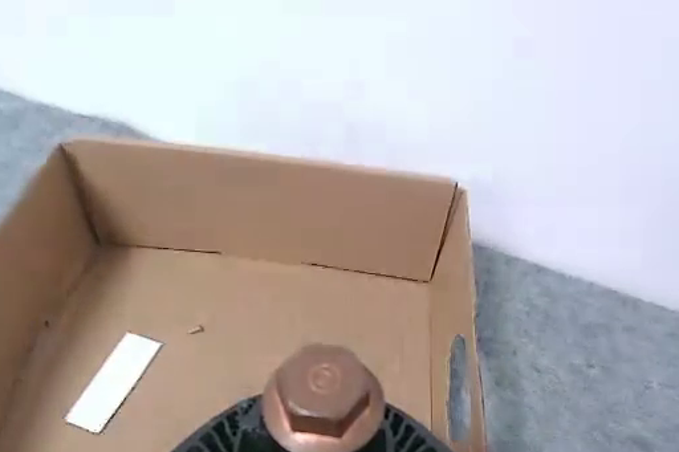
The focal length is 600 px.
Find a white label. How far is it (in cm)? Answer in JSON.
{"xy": [117, 383], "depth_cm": 27.0}
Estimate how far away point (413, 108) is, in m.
0.319
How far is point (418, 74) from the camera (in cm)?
30.5
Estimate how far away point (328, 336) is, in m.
0.303
